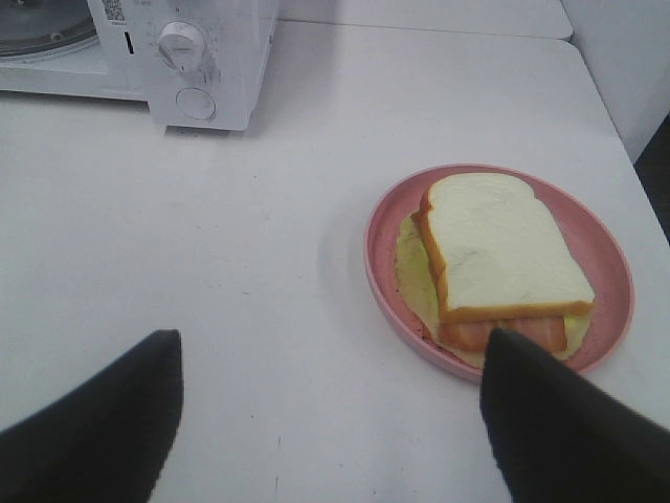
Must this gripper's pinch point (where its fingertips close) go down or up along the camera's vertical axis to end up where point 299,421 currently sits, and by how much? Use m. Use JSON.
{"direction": "down", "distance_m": 0.097}

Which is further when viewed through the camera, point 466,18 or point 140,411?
point 466,18

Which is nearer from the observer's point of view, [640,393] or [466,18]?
[640,393]

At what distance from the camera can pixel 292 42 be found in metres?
0.653

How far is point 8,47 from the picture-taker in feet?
1.691

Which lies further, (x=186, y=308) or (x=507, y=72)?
(x=507, y=72)

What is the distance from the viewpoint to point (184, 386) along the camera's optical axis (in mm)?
367

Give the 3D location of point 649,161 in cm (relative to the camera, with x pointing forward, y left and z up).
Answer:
(57.4, -34.3, 7.6)

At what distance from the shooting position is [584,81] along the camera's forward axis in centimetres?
62.6

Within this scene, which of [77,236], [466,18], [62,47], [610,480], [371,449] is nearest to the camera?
[610,480]

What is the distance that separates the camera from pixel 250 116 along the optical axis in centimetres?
55.7

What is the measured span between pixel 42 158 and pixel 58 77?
7.8cm

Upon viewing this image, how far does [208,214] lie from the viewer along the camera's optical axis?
46.8cm

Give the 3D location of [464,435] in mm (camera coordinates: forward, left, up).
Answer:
(353, -87, -137)

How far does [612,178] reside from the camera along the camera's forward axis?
52.2cm

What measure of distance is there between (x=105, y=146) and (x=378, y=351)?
0.337m

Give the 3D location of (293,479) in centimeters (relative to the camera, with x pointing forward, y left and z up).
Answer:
(33.1, 2.6, -15.6)

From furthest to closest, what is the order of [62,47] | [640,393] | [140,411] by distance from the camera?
[62,47]
[640,393]
[140,411]

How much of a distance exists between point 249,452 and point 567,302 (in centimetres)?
24.0

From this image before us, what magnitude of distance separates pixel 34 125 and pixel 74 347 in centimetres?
26.8

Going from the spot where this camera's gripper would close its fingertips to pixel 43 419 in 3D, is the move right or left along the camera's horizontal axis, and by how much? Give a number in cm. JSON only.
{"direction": "left", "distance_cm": 4.4}

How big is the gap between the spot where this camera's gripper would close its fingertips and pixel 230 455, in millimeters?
255

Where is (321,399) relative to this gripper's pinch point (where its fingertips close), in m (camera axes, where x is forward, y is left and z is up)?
(0.243, 0.009, -0.085)

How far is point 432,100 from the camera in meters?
0.589

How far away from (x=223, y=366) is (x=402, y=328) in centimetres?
13.1

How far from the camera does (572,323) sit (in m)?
0.384

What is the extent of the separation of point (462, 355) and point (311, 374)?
0.358ft
